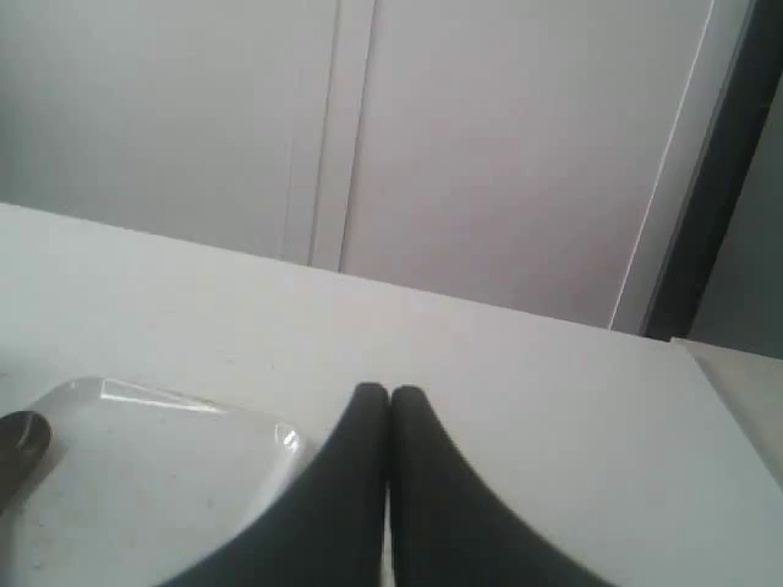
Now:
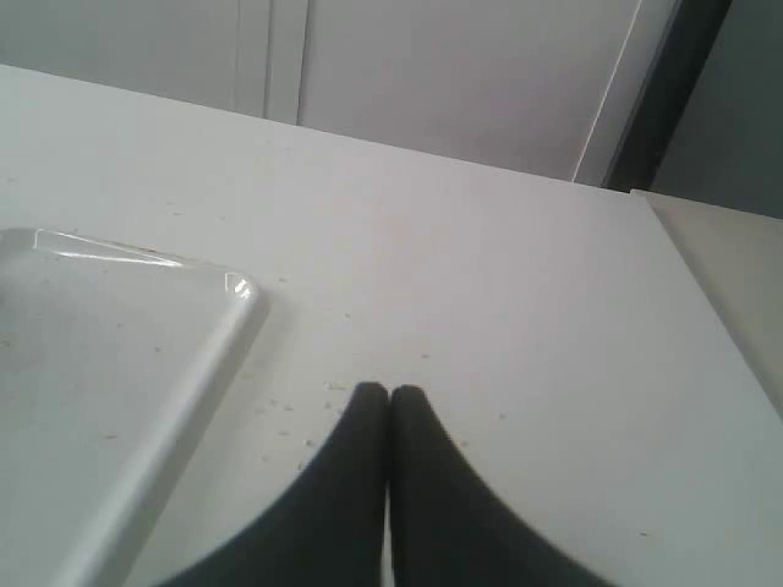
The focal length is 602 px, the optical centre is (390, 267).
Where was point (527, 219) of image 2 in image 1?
[567, 368]
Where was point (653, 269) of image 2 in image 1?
[700, 423]
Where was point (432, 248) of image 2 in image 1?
[474, 398]
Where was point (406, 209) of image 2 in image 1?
[447, 358]
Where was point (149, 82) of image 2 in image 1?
[209, 235]
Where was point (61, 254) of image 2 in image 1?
[125, 401]
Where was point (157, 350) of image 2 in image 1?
[208, 502]
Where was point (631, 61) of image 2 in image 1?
[658, 217]
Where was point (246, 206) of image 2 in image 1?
[295, 354]
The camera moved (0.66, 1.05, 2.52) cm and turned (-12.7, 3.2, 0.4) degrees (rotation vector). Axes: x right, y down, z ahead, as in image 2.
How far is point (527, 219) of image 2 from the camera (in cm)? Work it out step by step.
In image 1: (567, 368)
Lens distortion: small
With the camera's turn undone = (567, 368) rotated by (12.7, -3.2, -0.4) degrees = (529, 232)
Parallax in y = 232 - 219 = 13 px
Pixels from centre = 232 - 267 = -35 px
Depth = (focal length * move down - pixels from centre * move ahead) / parallax = (602 * 1.05 - (-35) * 2.52) / 13 = (632.1 - (-88.2)) / 13 = 720.3 / 13 = 55.4 cm
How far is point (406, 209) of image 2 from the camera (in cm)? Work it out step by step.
In image 1: (447, 358)
Lens distortion: small
With the camera's turn undone = (447, 358) rotated by (12.7, -3.2, -0.4) degrees = (413, 223)
Parallax in y = 223 - 209 = 14 px
Pixels from centre = 223 - 267 = -44 px
Depth = (focal length * move down - pixels from centre * move ahead) / parallax = (602 * 1.05 - (-44) * 2.52) / 14 = (632.1 - (-110.88)) / 14 = 742.98 / 14 = 53.1 cm
